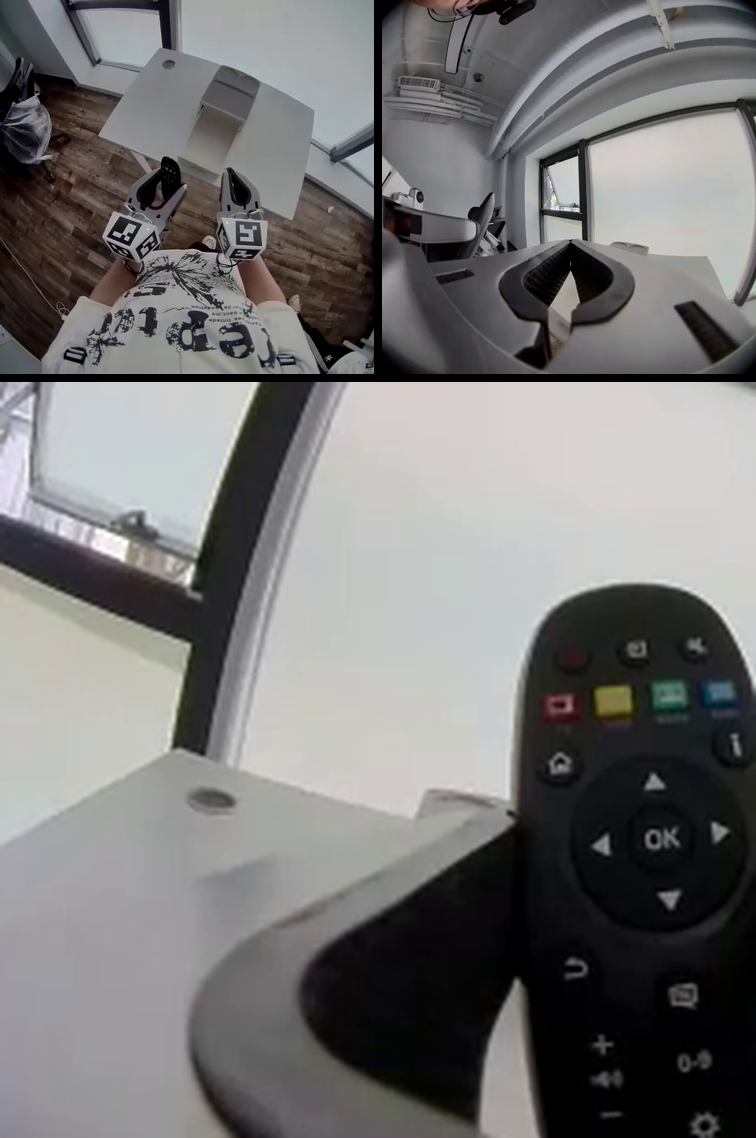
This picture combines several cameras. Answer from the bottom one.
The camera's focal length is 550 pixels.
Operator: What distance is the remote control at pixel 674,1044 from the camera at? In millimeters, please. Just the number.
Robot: 103
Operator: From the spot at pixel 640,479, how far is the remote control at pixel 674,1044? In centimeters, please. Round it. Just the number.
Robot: 113
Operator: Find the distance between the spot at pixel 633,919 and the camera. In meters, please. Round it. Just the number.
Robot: 0.11
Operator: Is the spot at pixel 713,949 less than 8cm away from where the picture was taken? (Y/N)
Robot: N.
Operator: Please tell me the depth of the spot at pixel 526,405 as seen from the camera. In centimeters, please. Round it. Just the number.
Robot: 95
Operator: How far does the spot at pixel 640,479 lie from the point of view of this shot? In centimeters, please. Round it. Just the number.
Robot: 94
